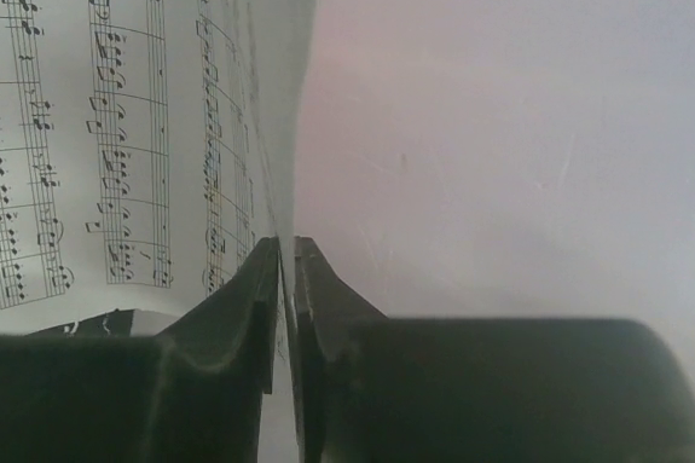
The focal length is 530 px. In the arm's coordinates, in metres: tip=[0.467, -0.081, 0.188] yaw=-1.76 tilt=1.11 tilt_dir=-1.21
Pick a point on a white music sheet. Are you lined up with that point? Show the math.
White music sheet: pixel (21, 179)
Spot straight below the gripper: (43, 177)
Gap right in the picture ~ -0.005 m
Gap up in the picture ~ 0.000 m
Picture right, in the arm's axes = (cos(yaw), sin(yaw)) = (cos(-1.76), sin(-1.76)) = (-0.188, -0.982)
Picture up, in the arm's axes = (-sin(yaw), cos(yaw)) = (0.982, -0.188)
Move = gap right * picture right + gap up * picture up = -0.005 * (-0.188, -0.982) + 0.000 * (0.982, -0.188) = (0.001, 0.005) m
New position = tip + move = (0.467, -0.081) + (0.001, 0.005) = (0.468, -0.076) m
Distance to move = sqrt(0.001**2 + 0.005**2) = 0.005 m
Lined up (within 0.02 m)? 0.005 < 0.02, so yes
